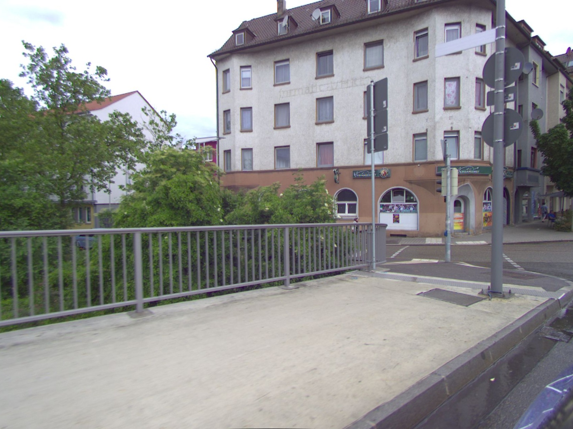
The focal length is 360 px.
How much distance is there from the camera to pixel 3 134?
75.0 feet

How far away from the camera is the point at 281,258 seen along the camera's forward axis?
1001 centimetres

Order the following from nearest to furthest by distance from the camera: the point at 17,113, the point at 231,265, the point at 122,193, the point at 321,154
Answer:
1. the point at 231,265
2. the point at 122,193
3. the point at 17,113
4. the point at 321,154

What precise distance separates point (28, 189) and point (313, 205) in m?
15.0

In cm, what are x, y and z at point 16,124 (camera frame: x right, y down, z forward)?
(-1607, -518, 2047)

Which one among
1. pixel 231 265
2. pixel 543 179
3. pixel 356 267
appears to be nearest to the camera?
pixel 356 267

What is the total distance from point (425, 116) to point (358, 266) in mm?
16590

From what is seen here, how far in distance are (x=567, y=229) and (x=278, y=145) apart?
63.5 ft

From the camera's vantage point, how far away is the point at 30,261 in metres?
14.5

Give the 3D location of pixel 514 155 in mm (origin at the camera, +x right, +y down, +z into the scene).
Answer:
(16820, -4227, 27014)

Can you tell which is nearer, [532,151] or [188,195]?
[188,195]

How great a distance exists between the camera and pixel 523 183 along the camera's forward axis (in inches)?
1129

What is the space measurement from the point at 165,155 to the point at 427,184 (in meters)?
16.7

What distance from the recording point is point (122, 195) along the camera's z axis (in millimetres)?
12031

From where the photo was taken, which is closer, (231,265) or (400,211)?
(231,265)

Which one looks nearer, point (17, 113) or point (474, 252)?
point (474, 252)

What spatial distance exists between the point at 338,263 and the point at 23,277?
13.9 m

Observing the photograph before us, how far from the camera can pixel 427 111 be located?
77.1ft

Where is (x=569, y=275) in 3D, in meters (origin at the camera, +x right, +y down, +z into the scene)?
(6.41, 1.34, 8.36)

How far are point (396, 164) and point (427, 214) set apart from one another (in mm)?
3628

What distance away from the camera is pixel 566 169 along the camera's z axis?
23535 mm

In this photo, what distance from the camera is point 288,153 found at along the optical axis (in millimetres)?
26852

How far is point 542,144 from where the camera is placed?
24.2 metres
